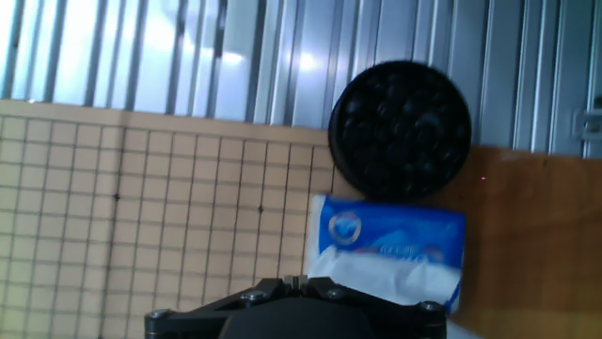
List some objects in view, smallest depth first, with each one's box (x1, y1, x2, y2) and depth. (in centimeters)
blue tissue pack: [318, 197, 466, 268]; 39.7 cm
black round bowl: [328, 61, 471, 202]; 40.5 cm

